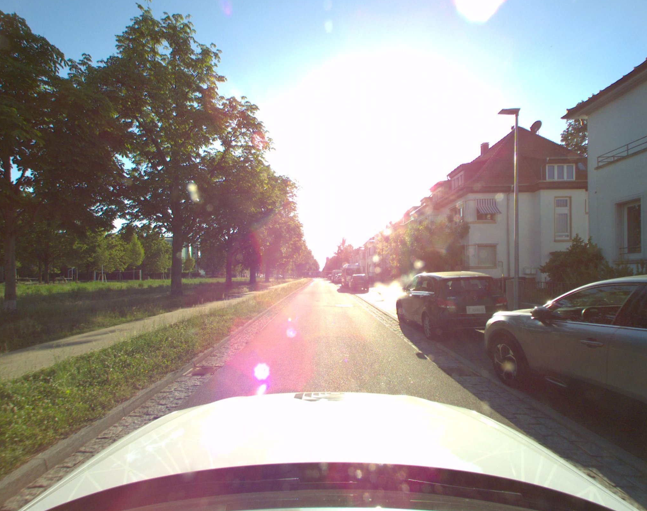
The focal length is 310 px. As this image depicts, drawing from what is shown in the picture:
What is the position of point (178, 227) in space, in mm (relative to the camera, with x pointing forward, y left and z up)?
(17140, 8124, 1502)

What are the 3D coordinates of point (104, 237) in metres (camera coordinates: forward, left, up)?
(12.52, 9.01, 0.71)

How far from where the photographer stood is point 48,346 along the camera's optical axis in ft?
18.6

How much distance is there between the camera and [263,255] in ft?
149

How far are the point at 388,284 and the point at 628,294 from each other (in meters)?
30.9

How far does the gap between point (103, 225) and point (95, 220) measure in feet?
1.03

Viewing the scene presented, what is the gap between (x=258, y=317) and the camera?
11221 millimetres

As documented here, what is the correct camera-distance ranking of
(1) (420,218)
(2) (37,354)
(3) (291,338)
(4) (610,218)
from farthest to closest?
1. (1) (420,218)
2. (4) (610,218)
3. (3) (291,338)
4. (2) (37,354)

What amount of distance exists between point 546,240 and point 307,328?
19.4 meters

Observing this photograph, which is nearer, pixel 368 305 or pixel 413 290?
pixel 413 290

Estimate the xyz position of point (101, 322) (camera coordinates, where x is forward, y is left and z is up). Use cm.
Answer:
(847, 629, -186)

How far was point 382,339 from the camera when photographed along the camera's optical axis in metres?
7.17

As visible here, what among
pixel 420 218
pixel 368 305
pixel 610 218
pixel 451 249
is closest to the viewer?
pixel 610 218

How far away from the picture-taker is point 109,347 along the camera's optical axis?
5260mm

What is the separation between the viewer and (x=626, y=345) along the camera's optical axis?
2706mm

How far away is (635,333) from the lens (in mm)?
2665

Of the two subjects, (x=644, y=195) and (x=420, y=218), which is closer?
(x=644, y=195)

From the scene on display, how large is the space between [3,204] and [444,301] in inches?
463

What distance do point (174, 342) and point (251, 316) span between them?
4.61m

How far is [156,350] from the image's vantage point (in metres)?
5.43

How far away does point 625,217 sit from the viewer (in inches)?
386

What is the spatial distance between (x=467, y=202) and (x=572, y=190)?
6.43 meters

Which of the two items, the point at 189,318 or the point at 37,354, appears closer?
the point at 37,354
